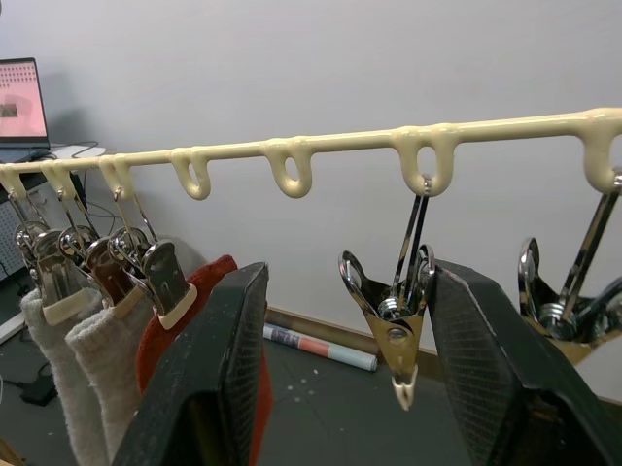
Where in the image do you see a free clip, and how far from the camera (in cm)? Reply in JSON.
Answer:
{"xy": [396, 324], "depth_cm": 11.2}

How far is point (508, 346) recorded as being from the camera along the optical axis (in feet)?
0.212

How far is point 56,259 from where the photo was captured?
183mm

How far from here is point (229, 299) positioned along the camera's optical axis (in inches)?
3.07

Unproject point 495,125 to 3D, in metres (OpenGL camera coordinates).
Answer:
(0.047, 0.027, -0.097)

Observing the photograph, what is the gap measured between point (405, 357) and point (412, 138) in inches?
2.70

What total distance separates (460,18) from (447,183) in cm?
65.5

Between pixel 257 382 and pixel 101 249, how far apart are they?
0.122 meters

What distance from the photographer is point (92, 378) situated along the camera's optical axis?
0.605 ft

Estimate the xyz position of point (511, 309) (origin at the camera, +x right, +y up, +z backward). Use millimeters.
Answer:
(38, -15, -72)

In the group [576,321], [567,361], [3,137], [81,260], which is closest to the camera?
[567,361]

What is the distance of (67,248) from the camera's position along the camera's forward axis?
0.179 metres

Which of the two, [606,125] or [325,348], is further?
[325,348]

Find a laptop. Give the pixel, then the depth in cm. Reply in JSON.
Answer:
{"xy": [20, 100], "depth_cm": 98.9}

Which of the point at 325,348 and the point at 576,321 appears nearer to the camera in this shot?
the point at 576,321

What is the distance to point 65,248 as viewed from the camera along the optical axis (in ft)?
0.589

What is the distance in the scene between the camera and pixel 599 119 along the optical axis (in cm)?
8.6

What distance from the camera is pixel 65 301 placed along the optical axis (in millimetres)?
186
